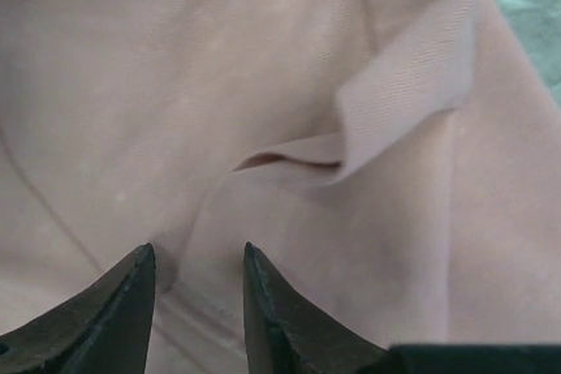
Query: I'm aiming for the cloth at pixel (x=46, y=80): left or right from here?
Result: Left.
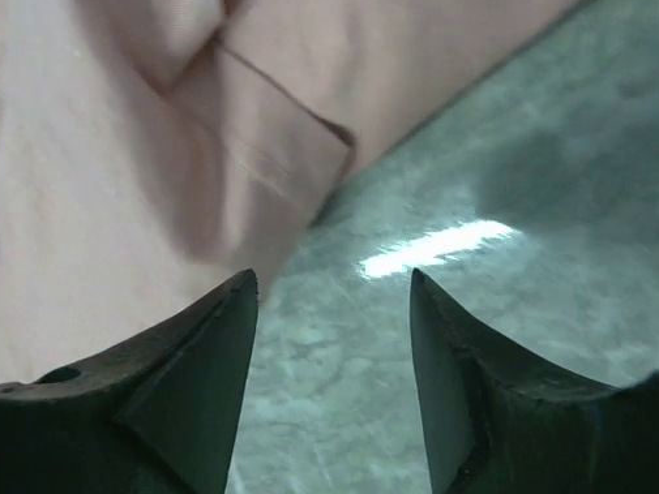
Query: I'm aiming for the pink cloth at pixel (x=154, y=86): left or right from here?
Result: Left.
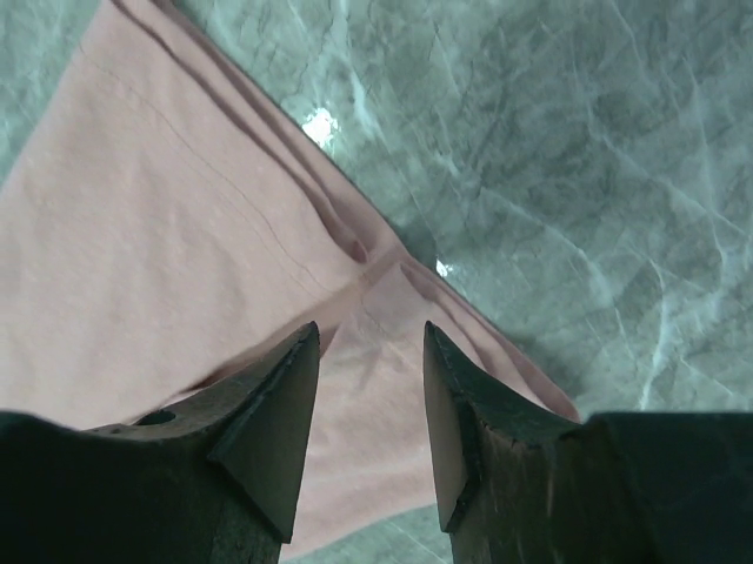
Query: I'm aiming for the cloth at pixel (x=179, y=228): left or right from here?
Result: Left.
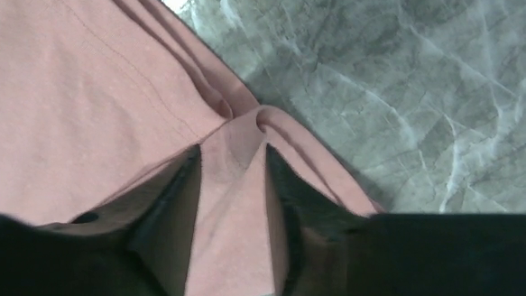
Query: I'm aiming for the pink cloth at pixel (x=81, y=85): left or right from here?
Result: Left.
